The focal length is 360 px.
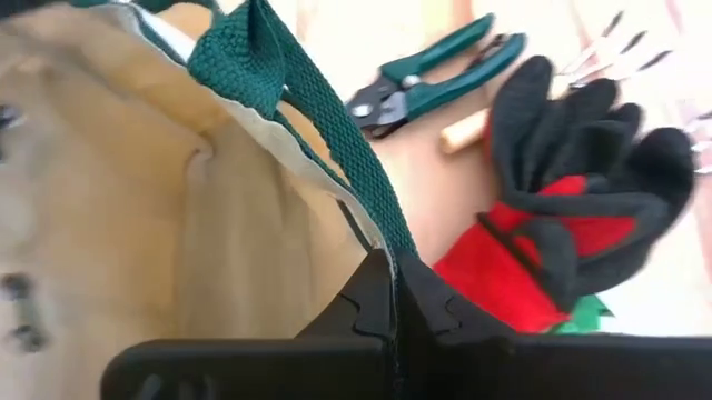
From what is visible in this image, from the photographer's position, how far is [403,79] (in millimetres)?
249

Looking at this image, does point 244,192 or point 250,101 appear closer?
point 250,101

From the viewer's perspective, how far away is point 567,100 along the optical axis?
212 mm

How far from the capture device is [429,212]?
0.763 feet

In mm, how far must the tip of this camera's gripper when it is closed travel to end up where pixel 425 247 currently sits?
122

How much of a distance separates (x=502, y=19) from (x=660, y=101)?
0.123 m

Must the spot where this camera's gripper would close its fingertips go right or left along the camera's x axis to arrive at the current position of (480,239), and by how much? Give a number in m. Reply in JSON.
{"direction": "right", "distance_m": 0.054}

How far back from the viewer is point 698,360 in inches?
1.38

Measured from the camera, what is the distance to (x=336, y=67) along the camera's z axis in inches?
10.57

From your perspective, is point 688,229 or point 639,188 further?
point 688,229

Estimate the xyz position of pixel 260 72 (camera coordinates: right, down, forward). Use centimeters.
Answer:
(-2.8, -4.0, 11.0)

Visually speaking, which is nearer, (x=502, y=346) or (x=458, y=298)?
(x=502, y=346)

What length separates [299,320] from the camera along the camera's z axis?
189 millimetres

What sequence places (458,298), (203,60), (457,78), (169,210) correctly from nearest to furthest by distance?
1. (458,298)
2. (203,60)
3. (169,210)
4. (457,78)

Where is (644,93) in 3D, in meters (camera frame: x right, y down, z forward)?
(0.202, -0.075, 0.247)

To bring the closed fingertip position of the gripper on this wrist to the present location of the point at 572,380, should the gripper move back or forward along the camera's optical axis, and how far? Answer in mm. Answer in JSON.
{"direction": "back", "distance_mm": 73}

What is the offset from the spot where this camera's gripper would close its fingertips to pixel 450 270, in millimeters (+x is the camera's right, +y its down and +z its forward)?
(39, 17, 77)

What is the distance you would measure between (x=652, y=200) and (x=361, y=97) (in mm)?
172

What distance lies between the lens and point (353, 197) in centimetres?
10.6

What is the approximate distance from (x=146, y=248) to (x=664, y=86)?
1.145 feet

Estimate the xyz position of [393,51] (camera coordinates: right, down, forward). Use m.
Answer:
(0.030, -0.113, 0.269)

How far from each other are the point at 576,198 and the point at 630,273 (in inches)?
1.74

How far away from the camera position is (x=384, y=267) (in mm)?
90

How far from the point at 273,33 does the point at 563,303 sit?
0.166m

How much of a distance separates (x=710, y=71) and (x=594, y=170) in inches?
5.91

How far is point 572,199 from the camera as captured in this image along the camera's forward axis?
16.4 cm

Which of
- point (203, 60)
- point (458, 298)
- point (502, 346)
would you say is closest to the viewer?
point (502, 346)
